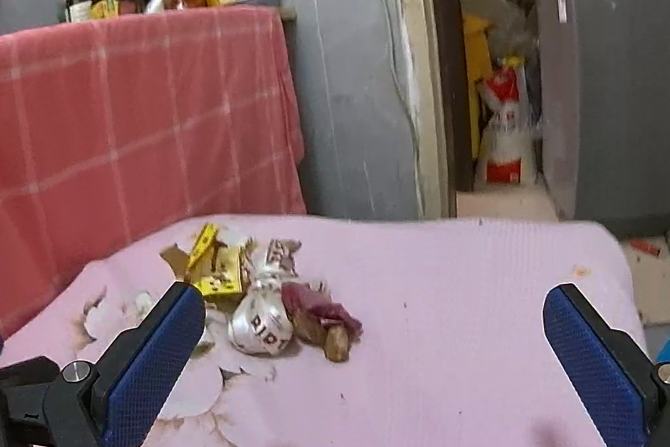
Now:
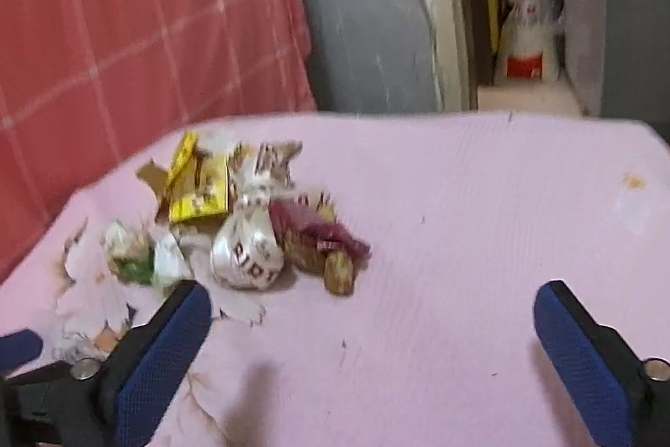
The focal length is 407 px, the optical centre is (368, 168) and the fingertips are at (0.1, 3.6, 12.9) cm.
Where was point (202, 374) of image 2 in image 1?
[225, 414]
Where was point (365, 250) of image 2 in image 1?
[357, 327]
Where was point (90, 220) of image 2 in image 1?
[109, 288]
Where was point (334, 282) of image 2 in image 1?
[333, 351]
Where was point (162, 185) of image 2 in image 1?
[184, 266]
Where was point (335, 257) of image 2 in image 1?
[335, 330]
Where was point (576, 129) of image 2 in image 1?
[536, 231]
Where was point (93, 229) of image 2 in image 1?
[113, 297]
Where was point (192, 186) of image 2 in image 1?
[209, 270]
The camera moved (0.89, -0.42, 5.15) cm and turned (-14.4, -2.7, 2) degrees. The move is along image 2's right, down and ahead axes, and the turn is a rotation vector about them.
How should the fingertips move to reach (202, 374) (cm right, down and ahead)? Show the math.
Same point in image 1: (225, 414)
Lens distortion: too large to triangulate
Estimated depth ~ 13.6 cm
Right of the camera ~ -6.6 cm
Down from the camera ~ 8.1 cm
Offset = (right, down, depth) - fingertips = (-6.6, 8.1, 13.6) - (0.1, 3.6, 12.9) = (-6.7, 4.5, 0.7) cm
Between the fingers? no
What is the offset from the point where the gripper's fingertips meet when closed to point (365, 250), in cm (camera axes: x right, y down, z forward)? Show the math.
Same point in image 1: (357, 327)
Lens distortion: too large to triangulate
Estimated depth ~ 18.5 cm
Right of the camera = (x - centre x) * depth / focal length = (365 - 368) * 18.5 / 407 = -0.1 cm
Down from the camera = (y - centre y) * depth / focal length = (250 - 168) * 18.5 / 407 = 3.7 cm
Offset = (right, down, depth) - fingertips = (-0.1, 3.7, 18.5) - (0.1, 3.6, 12.9) = (-0.2, 0.1, 5.6) cm
Between the fingers? no
